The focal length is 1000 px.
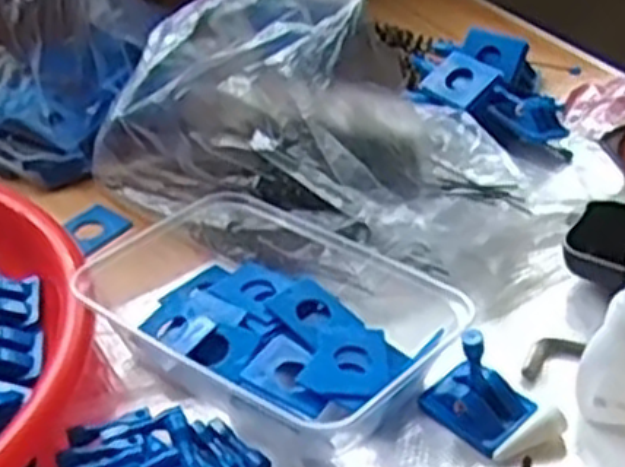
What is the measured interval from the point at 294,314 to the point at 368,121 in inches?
6.60

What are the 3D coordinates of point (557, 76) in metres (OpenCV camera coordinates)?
(0.163, -0.105, 0.665)

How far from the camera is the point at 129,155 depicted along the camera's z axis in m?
0.576

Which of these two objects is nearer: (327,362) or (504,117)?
(327,362)

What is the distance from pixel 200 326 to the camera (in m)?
0.479

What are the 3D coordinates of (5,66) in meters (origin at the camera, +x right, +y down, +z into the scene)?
(-0.192, -0.105, 0.630)

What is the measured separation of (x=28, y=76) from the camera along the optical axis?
0.621m

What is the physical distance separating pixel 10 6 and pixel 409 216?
289mm

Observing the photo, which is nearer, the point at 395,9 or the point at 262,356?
the point at 262,356

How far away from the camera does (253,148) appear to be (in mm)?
542

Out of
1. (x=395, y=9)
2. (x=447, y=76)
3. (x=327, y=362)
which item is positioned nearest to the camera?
(x=327, y=362)

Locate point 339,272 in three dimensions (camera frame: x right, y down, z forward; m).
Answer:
(0.014, 0.020, 0.516)

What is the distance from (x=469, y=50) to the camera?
25.84 inches

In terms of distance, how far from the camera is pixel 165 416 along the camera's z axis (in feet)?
1.438

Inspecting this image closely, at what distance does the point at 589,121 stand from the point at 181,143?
262mm

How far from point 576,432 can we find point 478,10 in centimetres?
43.8

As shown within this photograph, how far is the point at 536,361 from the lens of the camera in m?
0.464

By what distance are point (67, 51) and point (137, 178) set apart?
0.095 metres

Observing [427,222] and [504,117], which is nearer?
[427,222]

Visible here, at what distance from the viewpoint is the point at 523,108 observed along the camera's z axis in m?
0.605

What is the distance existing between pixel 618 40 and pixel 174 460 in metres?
1.023

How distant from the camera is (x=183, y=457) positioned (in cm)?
42.3

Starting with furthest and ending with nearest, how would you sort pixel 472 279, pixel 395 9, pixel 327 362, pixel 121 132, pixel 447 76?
pixel 395 9, pixel 447 76, pixel 121 132, pixel 472 279, pixel 327 362
